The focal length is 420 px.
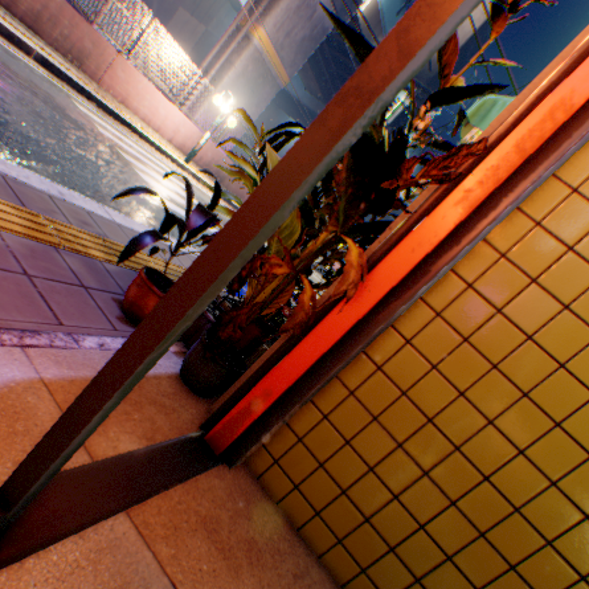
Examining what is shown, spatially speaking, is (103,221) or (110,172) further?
(110,172)

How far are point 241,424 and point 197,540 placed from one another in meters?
0.57

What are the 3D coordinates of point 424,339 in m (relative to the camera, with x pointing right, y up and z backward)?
(0.55, -0.21, -1.88)

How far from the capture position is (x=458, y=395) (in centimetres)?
180

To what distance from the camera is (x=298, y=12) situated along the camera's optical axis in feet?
56.2

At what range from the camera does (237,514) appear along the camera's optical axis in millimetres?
1659

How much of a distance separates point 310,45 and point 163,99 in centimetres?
827

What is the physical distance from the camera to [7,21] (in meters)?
8.05

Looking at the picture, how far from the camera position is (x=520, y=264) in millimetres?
1820

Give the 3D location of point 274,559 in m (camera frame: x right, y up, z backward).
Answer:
(-0.08, -1.08, -1.61)

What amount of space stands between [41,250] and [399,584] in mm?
2356

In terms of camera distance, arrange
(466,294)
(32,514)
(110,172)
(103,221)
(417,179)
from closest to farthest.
(32,514) → (417,179) → (466,294) → (103,221) → (110,172)

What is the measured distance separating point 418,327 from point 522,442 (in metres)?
0.59

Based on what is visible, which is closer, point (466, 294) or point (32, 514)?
point (32, 514)

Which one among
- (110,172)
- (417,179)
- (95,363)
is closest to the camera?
(417,179)

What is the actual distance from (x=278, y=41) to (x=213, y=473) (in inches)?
736

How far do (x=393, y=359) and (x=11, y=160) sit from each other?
11.4 ft

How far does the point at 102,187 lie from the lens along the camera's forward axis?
193 inches

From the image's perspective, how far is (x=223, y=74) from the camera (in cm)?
1694

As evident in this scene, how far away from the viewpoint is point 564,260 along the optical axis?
1777 millimetres

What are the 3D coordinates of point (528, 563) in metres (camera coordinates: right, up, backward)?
(0.90, -1.05, -1.63)

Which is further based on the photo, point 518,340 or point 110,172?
point 110,172

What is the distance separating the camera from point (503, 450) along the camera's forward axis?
1.72 meters
